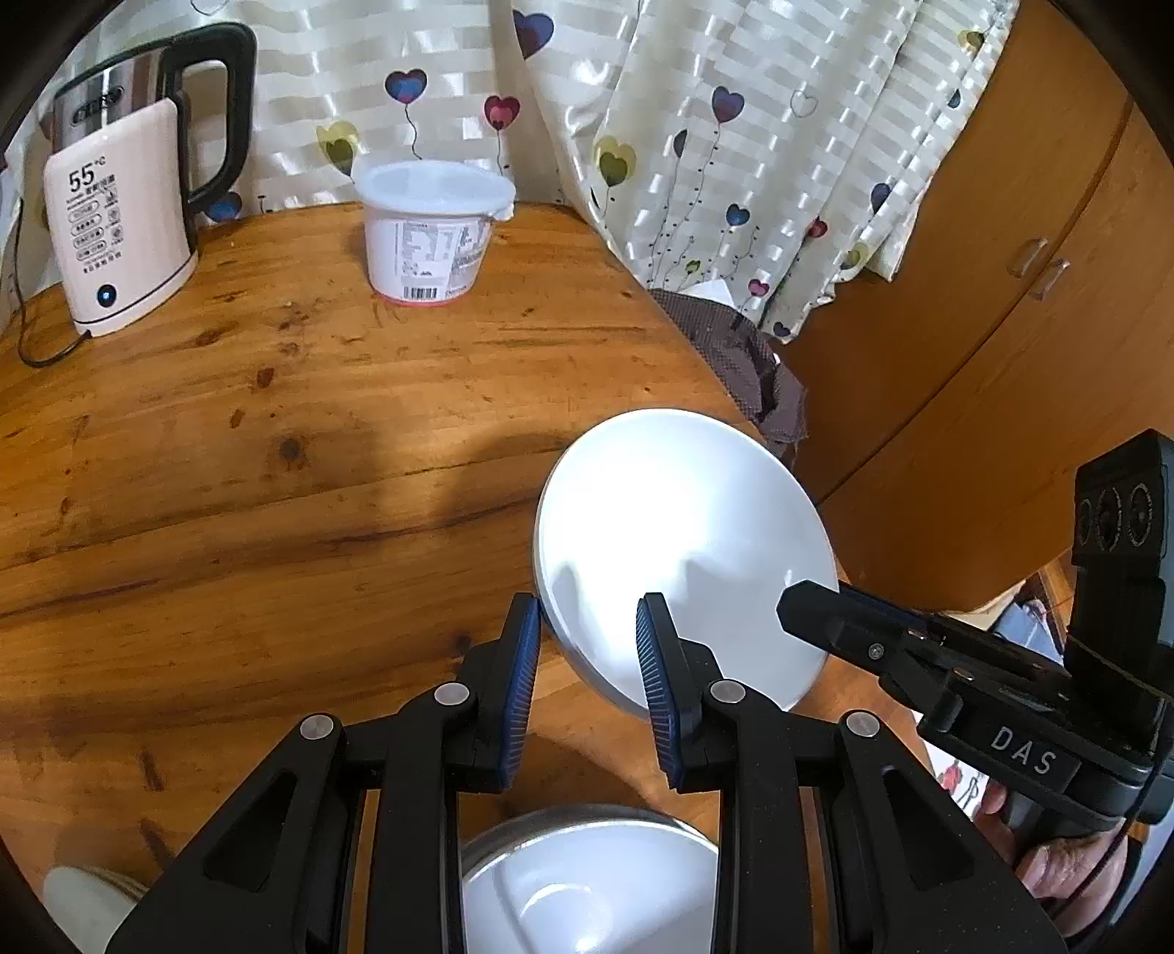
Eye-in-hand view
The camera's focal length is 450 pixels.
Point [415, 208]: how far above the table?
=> 0.085 m
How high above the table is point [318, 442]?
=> 0.000 m
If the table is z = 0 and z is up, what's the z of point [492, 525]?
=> 0.000 m
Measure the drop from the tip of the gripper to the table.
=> 0.078 m
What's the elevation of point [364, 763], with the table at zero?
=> 0.114 m
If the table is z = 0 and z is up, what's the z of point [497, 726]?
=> 0.115 m
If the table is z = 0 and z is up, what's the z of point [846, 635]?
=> 0.107 m
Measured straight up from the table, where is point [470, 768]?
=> 0.117 m
